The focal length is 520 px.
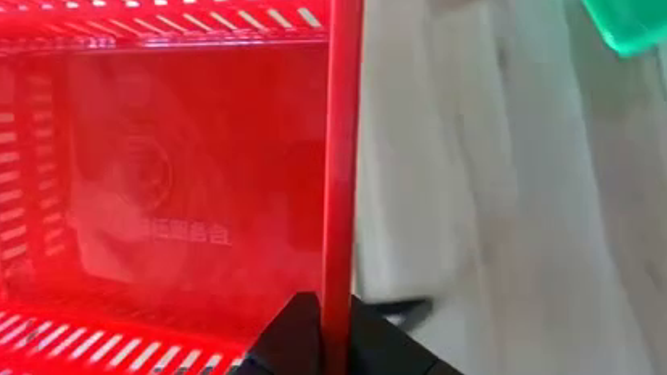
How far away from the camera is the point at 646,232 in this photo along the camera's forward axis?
0.320m

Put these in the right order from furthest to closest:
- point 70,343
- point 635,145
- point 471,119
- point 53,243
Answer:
point 471,119
point 635,145
point 53,243
point 70,343

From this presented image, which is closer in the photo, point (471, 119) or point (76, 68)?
point (76, 68)

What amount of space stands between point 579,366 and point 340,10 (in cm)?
31.1

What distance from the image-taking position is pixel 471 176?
36.3cm

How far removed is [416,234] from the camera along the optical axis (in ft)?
1.218

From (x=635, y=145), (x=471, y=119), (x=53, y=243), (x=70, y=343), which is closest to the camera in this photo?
(x=70, y=343)

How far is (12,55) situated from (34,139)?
3.3cm

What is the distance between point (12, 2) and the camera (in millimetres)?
138

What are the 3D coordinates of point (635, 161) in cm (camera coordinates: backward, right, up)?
(-32.8, 17.9, 1.4)

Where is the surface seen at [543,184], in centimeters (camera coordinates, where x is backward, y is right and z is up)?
(-34.5, 13.3, 0.1)

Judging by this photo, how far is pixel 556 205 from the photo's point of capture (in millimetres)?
341

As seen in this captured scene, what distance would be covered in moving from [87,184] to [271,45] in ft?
0.288

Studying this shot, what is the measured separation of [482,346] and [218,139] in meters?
0.249

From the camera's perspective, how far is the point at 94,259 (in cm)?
19.1

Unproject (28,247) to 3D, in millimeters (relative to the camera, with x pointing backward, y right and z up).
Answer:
(-198, -123, -24)

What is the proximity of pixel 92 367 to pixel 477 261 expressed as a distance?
25.8 centimetres

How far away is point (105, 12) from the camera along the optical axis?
0.481ft

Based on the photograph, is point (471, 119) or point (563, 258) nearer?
point (563, 258)

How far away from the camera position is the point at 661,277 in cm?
31.4

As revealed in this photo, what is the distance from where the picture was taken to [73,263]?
0.636ft

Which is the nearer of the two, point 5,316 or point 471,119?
point 5,316

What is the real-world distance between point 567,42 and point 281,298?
277 mm
